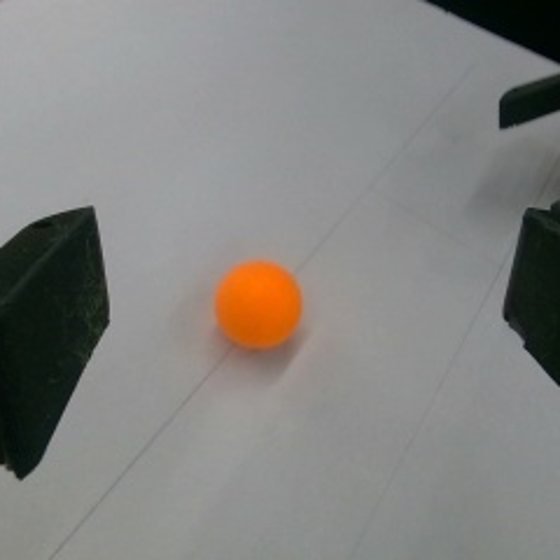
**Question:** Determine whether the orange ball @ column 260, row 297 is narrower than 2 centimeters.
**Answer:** nope

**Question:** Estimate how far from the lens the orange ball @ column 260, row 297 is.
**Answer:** roughly 21.7 centimeters

